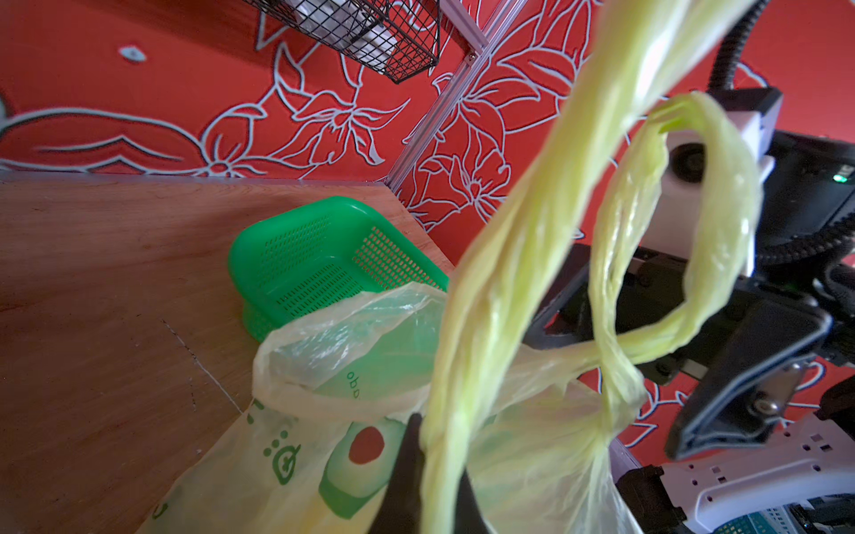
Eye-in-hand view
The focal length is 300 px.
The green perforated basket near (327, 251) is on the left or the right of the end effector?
Left

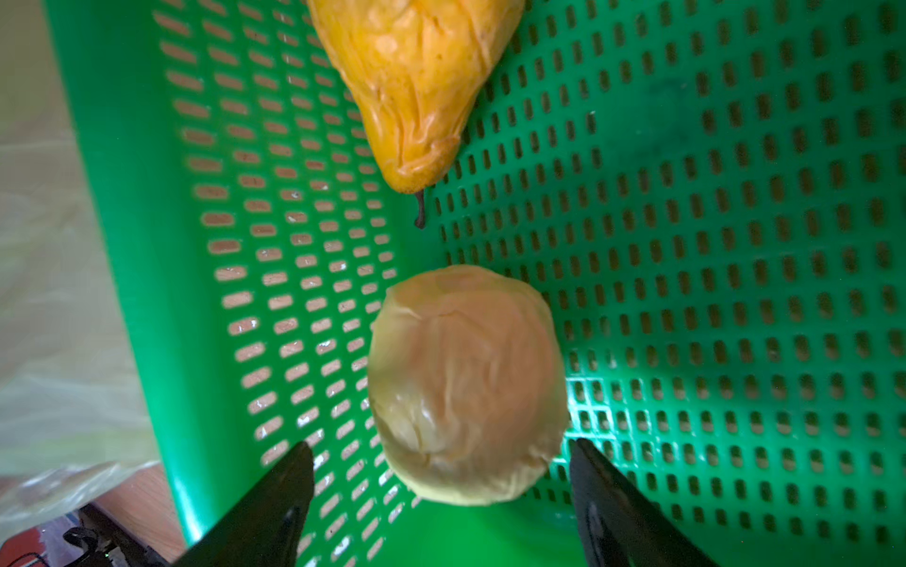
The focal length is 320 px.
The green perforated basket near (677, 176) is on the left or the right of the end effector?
Right

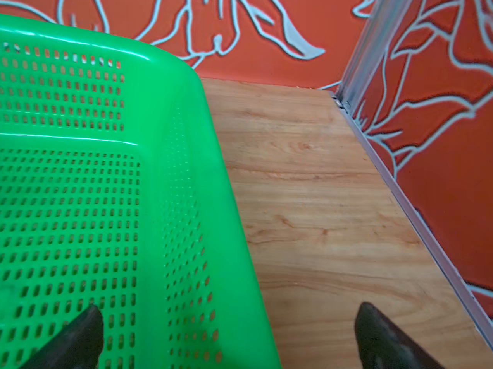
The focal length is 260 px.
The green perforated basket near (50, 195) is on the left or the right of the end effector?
Left

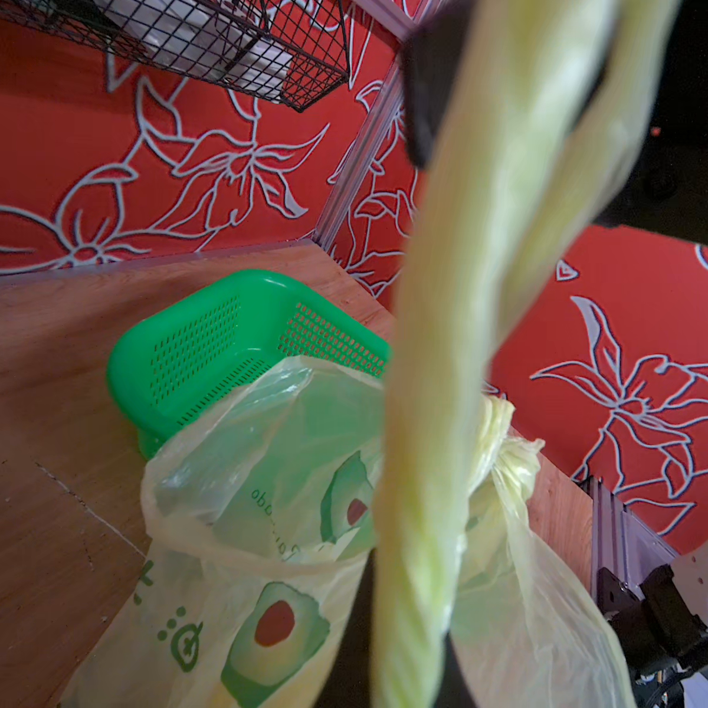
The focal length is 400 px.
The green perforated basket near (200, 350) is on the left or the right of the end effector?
Left

